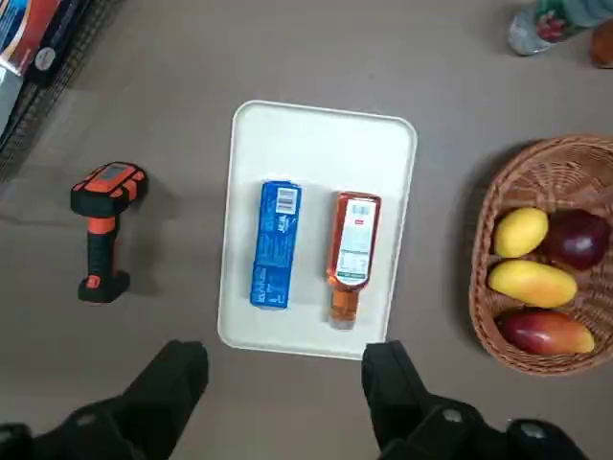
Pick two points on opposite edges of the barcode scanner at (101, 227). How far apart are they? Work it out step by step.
Real size ≈ 19.8 cm
Edge pixels: (88, 301), (114, 162)
Size in pixels = √((114 − 88)² + (301 − 162)²) = 141 px
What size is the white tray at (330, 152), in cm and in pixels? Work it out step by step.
Real size ≈ 38.0 cm
Edge pixels: (297, 353), (327, 109)
Size in pixels = √((327 − 297)² + (353 − 109)²) = 246 px
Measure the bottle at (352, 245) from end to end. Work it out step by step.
Real size ≈ 20.1 cm
Edge pixels: (341, 328), (360, 192)
Size in pixels = √((360 − 341)² + (328 − 192)²) = 137 px
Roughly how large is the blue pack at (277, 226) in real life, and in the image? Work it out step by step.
Real size ≈ 17.6 cm
Edge pixels: (269, 306), (282, 181)
Size in pixels = √((282 − 269)² + (306 − 181)²) = 126 px
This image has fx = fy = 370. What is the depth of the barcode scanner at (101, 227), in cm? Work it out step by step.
Distance from the camera = focal length × real size / size in pixels = 370 × 19.8 / 141 = 52.0 cm
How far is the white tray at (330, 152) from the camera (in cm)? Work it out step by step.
Distance from the camera = focal length × real size / size in pixels = 370 × 38.0 / 246 = 57.2 cm
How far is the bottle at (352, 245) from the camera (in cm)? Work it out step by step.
Distance from the camera = focal length × real size / size in pixels = 370 × 20.1 / 137 = 54.3 cm
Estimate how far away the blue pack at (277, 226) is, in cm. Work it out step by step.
Distance from the camera = focal length × real size / size in pixels = 370 × 17.6 / 126 = 51.7 cm
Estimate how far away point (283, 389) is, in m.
0.610
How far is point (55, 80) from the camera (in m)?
0.521
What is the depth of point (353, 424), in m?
0.622
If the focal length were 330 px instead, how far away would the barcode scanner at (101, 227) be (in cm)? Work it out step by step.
Distance from the camera = focal length × real size / size in pixels = 330 × 19.8 / 141 = 46.3 cm
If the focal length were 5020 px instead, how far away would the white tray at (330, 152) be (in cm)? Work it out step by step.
Distance from the camera = focal length × real size / size in pixels = 5020 × 38.0 / 246 = 775.4 cm
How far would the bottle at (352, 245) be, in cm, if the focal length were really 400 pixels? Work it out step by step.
Distance from the camera = focal length × real size / size in pixels = 400 × 20.1 / 137 = 58.7 cm
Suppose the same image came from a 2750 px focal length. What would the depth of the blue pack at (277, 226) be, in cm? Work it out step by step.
Distance from the camera = focal length × real size / size in pixels = 2750 × 17.6 / 126 = 384.1 cm
